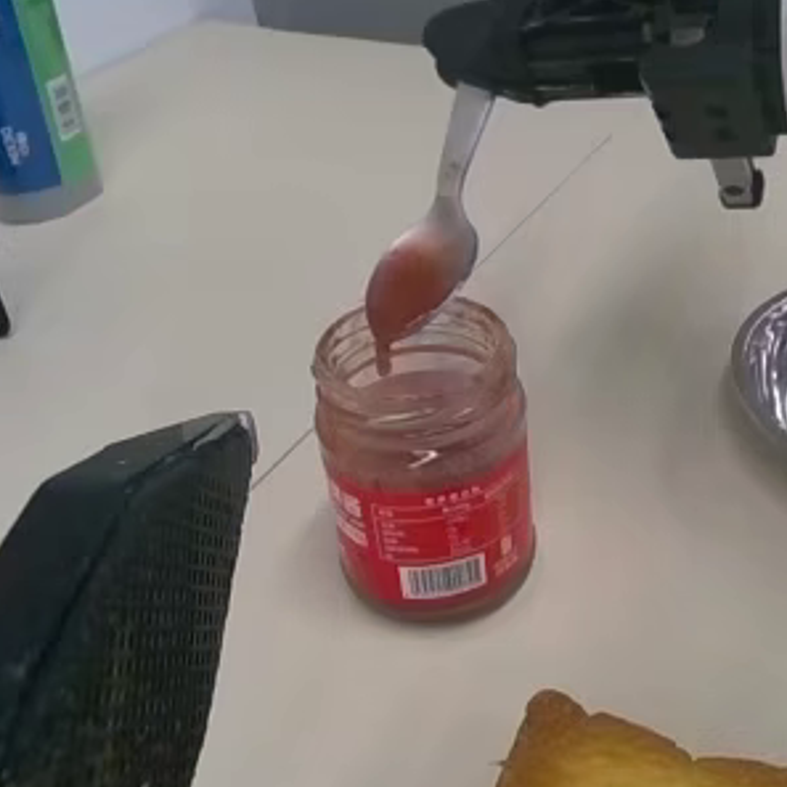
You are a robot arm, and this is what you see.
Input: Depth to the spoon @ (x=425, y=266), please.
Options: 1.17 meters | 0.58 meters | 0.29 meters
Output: 0.29 meters
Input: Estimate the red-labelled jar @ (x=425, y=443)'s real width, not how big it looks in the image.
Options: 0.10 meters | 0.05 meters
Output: 0.05 meters
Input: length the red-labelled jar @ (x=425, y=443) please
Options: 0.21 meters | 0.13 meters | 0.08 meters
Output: 0.08 meters
